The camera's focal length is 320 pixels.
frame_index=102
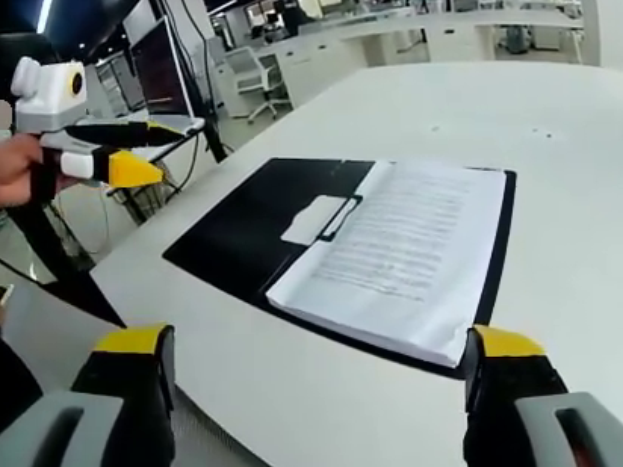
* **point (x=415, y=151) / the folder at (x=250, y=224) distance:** 30.7 centimetres
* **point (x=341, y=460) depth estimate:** 20.6 centimetres
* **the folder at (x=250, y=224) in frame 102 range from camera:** 50.2 centimetres
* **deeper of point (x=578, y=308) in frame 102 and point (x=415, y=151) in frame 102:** point (x=415, y=151) in frame 102
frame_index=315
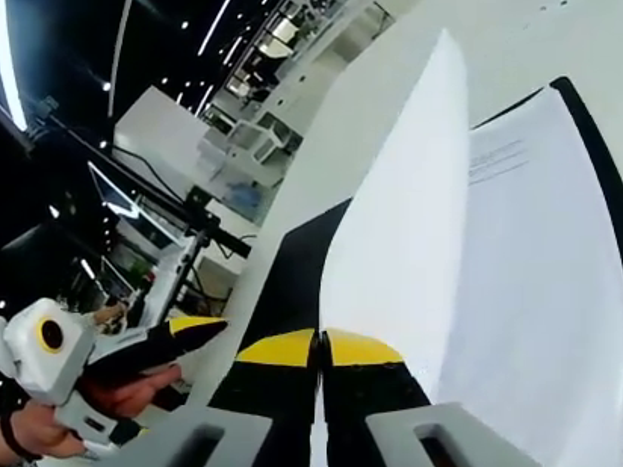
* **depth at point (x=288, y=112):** 276.3 centimetres
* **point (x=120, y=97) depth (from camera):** 393.2 centimetres
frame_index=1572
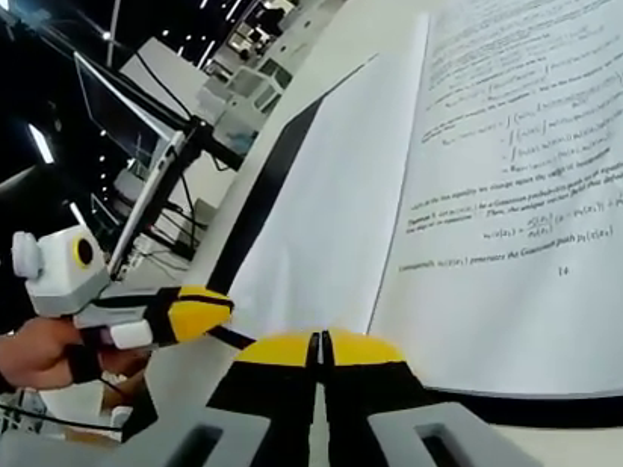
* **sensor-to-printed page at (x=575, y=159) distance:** 7.7 centimetres
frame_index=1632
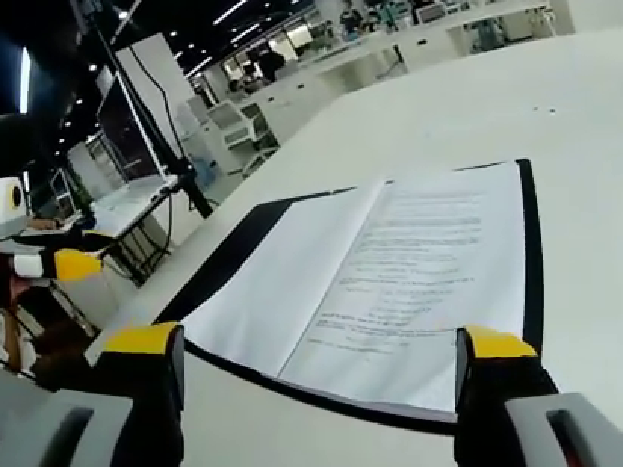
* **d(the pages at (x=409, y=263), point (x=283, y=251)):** 19.3 centimetres
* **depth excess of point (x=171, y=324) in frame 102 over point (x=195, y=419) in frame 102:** 11.5 centimetres
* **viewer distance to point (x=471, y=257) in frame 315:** 20.4 centimetres
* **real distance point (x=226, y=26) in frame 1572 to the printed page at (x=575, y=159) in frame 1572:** 580.3 centimetres
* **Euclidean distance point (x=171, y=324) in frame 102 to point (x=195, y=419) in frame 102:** 14.8 centimetres
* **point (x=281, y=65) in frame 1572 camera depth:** 262.5 centimetres
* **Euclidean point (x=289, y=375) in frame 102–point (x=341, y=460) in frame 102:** 9.9 centimetres
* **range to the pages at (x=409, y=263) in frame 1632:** 29.4 centimetres
